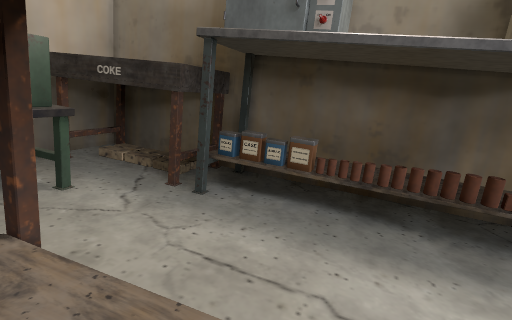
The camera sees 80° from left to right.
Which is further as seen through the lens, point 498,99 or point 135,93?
point 135,93

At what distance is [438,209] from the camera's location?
1.86m

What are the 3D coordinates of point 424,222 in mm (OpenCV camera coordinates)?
(920, 341, 1658)

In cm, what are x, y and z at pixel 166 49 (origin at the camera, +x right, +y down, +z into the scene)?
(-69.1, -85.3, 234.3)

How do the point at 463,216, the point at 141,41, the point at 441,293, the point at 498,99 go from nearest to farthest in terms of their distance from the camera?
the point at 441,293 → the point at 498,99 → the point at 463,216 → the point at 141,41

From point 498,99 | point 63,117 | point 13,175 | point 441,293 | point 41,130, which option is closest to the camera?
point 13,175

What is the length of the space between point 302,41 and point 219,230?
0.91 m

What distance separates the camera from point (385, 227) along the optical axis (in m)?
1.54

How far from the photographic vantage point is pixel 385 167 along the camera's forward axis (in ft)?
4.69

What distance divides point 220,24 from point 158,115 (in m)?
0.87

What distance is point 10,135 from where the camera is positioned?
65.7cm

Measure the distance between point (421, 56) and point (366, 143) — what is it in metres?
0.66

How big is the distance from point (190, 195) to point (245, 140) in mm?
430

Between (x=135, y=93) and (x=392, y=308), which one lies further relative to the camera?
(x=135, y=93)

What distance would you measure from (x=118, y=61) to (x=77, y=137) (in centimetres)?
92.9

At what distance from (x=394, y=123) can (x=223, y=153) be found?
3.474 ft

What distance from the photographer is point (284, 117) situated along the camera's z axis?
210.3 centimetres

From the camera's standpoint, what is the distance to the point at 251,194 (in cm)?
180.0

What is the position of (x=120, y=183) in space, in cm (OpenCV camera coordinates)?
(-78.0, 13.5, 174.7)

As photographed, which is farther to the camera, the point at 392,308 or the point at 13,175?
the point at 392,308

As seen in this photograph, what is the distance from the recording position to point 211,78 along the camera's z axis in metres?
1.59

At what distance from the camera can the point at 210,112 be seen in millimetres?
1644

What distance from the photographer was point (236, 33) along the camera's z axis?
1.45 metres
